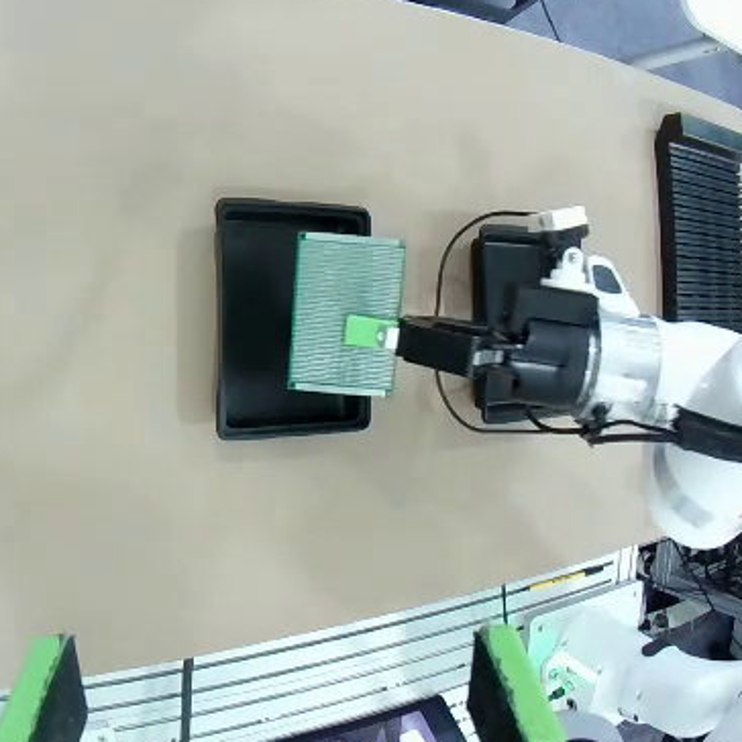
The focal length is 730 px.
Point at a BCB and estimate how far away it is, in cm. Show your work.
Pixel: (345, 310)
Edges: (341, 395), (352, 234)
Span in pixels = sqrt((352 - 341)**2 + (395 - 234)**2) = 161 px
Actual span ~ 12.1 cm
Depth = focal length * actual span / span in pixels = 730 * 12.1 / 161 = 54.9 cm
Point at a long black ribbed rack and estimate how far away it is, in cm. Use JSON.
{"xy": [702, 208], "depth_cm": 79.6}
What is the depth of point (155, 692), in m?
0.759
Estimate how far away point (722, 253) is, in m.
0.825
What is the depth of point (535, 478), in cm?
75.6
